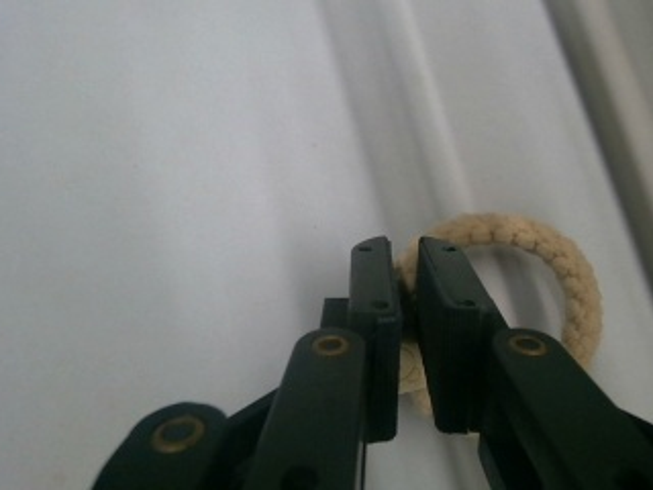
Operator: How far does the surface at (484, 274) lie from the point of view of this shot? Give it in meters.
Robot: approx. 0.112 m
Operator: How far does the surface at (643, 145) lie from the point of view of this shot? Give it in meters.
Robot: approx. 0.128 m
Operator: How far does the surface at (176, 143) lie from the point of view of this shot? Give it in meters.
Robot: approx. 0.125 m
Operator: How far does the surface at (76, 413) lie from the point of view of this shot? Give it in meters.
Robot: approx. 0.112 m
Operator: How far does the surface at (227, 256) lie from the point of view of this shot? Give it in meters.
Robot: approx. 0.120 m
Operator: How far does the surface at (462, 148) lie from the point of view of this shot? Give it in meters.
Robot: approx. 0.127 m
